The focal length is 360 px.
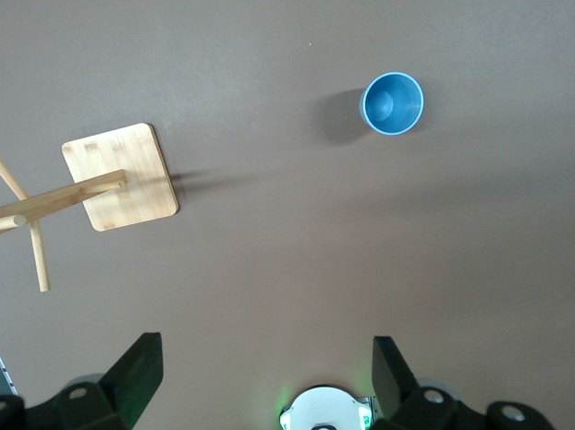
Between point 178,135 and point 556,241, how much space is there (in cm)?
67.3

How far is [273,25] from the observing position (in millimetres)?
544

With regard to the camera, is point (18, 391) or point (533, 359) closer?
point (533, 359)

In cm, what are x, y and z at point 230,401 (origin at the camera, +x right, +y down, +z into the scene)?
(-11.9, 39.1, 73.9)

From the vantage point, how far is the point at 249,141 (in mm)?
593

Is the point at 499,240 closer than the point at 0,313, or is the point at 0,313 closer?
the point at 499,240

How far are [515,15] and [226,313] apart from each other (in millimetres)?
679

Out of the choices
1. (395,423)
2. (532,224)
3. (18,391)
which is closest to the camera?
(395,423)

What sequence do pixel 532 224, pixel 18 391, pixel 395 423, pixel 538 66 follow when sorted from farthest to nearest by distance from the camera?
1. pixel 18 391
2. pixel 532 224
3. pixel 538 66
4. pixel 395 423

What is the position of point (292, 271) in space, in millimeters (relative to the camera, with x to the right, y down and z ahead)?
(9, 104, 653)

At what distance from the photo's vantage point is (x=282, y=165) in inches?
23.67

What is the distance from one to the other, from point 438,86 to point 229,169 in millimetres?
359

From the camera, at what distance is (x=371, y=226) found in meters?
0.623

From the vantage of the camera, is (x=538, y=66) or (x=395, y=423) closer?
(x=395, y=423)

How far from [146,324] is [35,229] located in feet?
1.168

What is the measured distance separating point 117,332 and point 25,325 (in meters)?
0.188

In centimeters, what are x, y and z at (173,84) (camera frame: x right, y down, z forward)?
(-18.2, -20.9, 57.4)

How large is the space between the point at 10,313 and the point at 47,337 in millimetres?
83

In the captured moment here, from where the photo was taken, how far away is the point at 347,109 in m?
0.572

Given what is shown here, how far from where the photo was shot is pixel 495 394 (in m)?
0.705

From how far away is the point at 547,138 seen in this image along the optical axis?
0.569m

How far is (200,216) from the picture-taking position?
0.632 m

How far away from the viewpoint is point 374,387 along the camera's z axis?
0.475 ft
